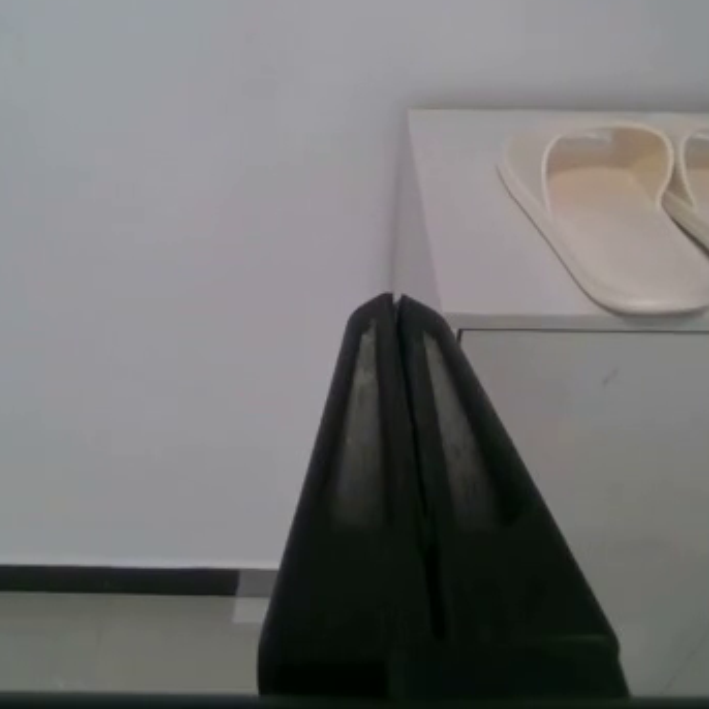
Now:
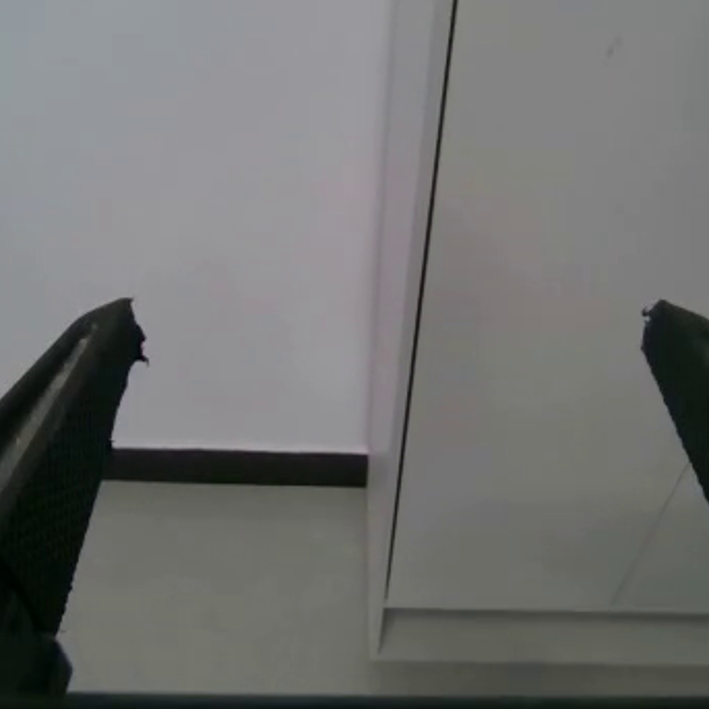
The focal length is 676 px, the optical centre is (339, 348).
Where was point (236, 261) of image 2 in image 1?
[242, 414]
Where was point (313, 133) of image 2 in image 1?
[317, 309]
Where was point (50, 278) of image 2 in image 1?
[59, 428]
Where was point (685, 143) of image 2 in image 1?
[681, 445]
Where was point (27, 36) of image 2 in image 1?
[36, 230]
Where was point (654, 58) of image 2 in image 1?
[652, 390]
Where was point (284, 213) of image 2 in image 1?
[289, 375]
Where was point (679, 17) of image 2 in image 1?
[676, 361]
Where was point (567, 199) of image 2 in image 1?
[568, 486]
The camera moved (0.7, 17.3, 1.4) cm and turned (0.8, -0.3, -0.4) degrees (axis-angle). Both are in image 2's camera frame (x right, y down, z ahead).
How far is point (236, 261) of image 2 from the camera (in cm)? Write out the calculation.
Match in image 1: (242, 414)
Lens distortion: small
Without the rotation = (242, 414) rotated by (-0.8, 0.3, 0.4) degrees = (245, 423)
Shift in y = 423 − 261 = 162 px
Pixels from centre = 423 − 348 = 75 px
Depth = (focal length × move down − pixels from centre × move ahead) ÷ shift = (676 × 17.3 − 75 × 1.4) ÷ 162 = (11694.8 − 105) ÷ 162 = 11589.8 ÷ 162 = 71.5 cm
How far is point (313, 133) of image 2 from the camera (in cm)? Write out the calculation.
Match in image 1: (317, 309)
Lens distortion: small
Without the rotation = (317, 309) rotated by (-0.8, 0.3, 0.4) degrees = (321, 318)
Shift in y = 318 − 133 = 185 px
Pixels from centre = 318 − 348 = -30 px
Depth = (focal length × move down − pixels from centre × move ahead) ÷ shift = (676 × 17.3 − (-30) × 1.4) ÷ 185 = (11694.8 − (-42)) ÷ 185 = 11736.8 ÷ 185 = 63.4 cm
